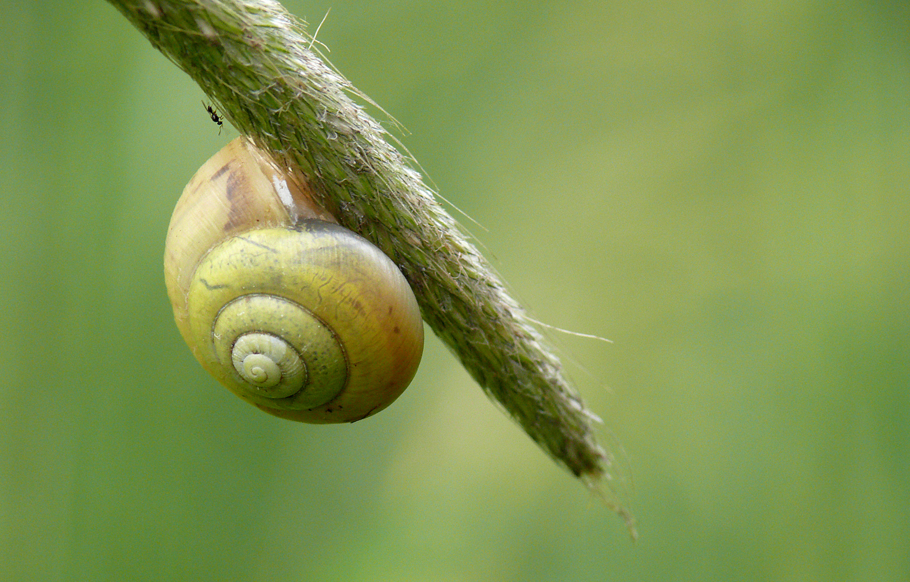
What is the longest measurement of the snail shell seen at (288, 296)? In cm, please. A rough figure will do.
2 cm
How much distance separates the camera from the snail shell seen at (288, 296)? In cm, please. A rough figure will do.
5 cm
